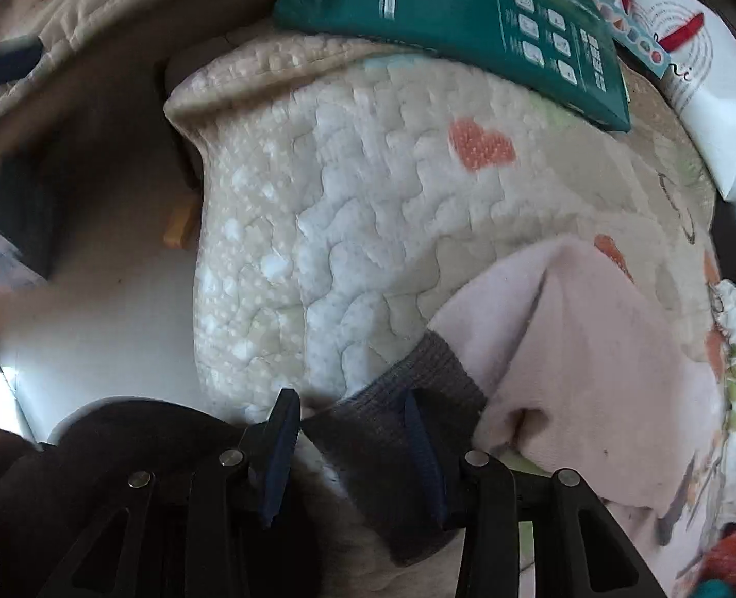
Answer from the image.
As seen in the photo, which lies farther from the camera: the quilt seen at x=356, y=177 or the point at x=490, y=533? the quilt seen at x=356, y=177
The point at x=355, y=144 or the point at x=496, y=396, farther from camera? The point at x=355, y=144 lies farther out.
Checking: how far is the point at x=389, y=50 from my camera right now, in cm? That's 17.8 centimeters.
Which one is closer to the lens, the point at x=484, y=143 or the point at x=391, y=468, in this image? The point at x=391, y=468 is closest.
